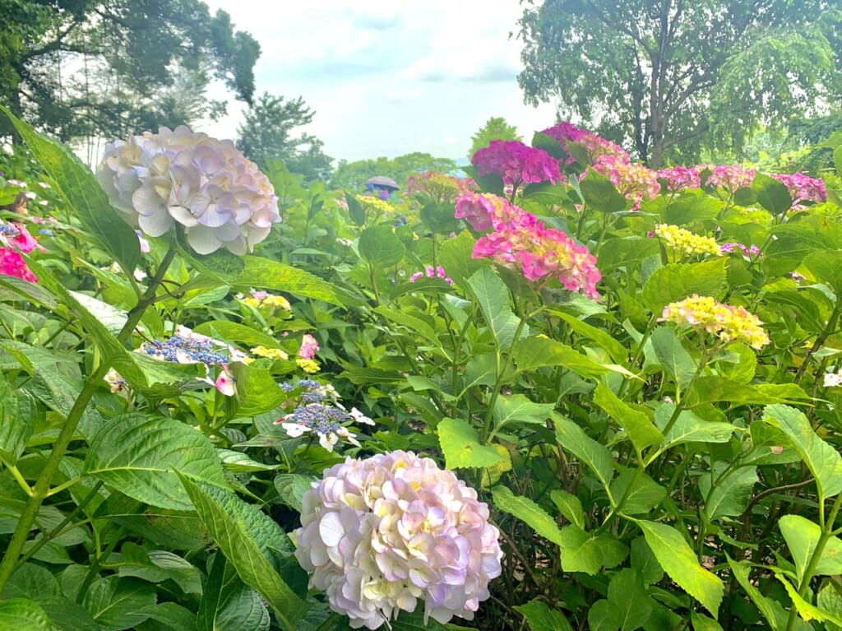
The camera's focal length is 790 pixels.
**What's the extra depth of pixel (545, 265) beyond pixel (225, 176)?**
By about 23.2 centimeters.

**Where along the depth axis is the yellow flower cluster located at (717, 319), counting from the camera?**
100.1 centimeters or so.

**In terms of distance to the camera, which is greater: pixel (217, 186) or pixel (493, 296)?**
Pixel (493, 296) is further.

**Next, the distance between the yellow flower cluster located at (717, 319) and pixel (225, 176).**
Straight line: 62.6 centimeters.

